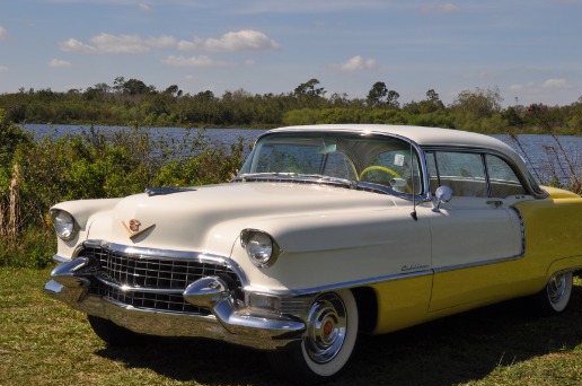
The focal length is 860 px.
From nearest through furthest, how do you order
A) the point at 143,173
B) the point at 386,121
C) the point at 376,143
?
the point at 376,143, the point at 143,173, the point at 386,121

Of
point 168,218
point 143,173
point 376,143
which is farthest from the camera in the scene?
point 143,173

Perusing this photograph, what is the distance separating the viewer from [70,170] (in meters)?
10.8

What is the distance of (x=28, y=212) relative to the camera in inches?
408

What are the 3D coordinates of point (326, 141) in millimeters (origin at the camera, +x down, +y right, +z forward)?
(-369, 255, 6174)

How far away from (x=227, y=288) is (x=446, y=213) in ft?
6.02

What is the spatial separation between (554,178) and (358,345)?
20.7 ft

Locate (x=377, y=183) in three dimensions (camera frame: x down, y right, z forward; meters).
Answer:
(-0.07, 0.59, 5.85)

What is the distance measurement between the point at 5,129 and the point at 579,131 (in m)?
11.0

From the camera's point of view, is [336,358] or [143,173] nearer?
[336,358]

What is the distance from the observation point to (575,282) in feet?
29.2

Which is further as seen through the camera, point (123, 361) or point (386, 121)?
point (386, 121)

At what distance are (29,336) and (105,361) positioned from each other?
34.4 inches

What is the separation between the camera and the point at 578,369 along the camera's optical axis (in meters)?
5.45

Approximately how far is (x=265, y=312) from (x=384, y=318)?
946mm

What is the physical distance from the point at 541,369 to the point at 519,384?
0.36 m

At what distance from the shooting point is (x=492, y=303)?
20.8 feet

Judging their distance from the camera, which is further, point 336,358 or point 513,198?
point 513,198

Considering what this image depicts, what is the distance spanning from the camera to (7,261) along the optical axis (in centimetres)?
932

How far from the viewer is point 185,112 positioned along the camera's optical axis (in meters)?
21.5

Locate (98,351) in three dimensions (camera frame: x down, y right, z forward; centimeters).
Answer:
(105, -127, 568)

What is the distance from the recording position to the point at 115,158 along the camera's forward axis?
38.4 ft

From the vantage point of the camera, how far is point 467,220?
598cm
